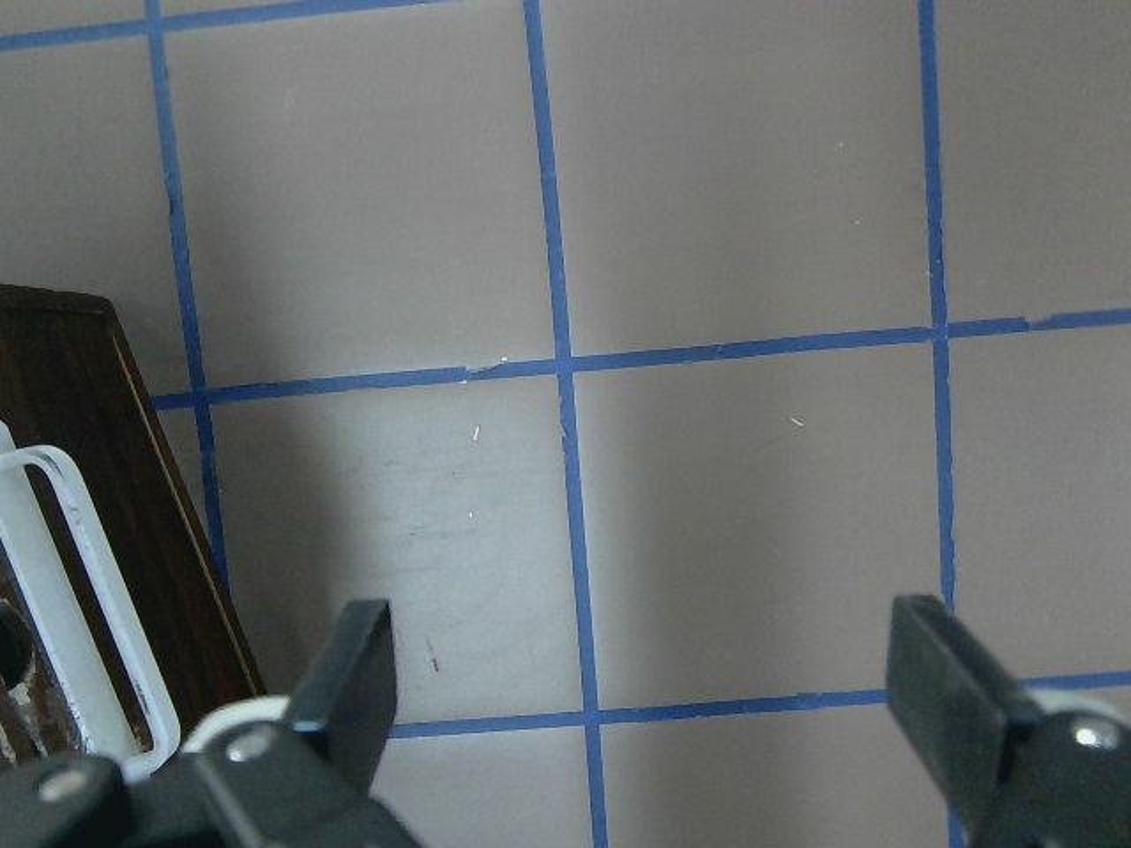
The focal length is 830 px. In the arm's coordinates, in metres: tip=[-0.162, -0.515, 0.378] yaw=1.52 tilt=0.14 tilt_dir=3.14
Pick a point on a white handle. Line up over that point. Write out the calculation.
White handle: at (83, 681)
Where the gripper would land: (615, 440)
Gap right in the image ≈ -0.246 m
Gap up in the image ≈ -0.093 m
Image right, in the arm's axes = (cos(yaw), sin(yaw)) = (cos(1.52), sin(1.52)) = (0.051, 0.999)
Image up, in the arm's axes = (-sin(yaw), cos(yaw)) = (-0.999, 0.051)
Move = gap right × image right + gap up × image up = -0.246 × (0.051, 0.999) + (-0.093) × (-0.999, 0.051) = (0.080, -0.250) m
New position = tip + move = (-0.162, -0.515) + (0.080, -0.250) = (-0.082, -0.765) m
Distance to move = √(0.080² + (-0.250)²) = 0.262 m
Already lined up (within 0.02 m)? 0.262 ≥ 0.02, so no
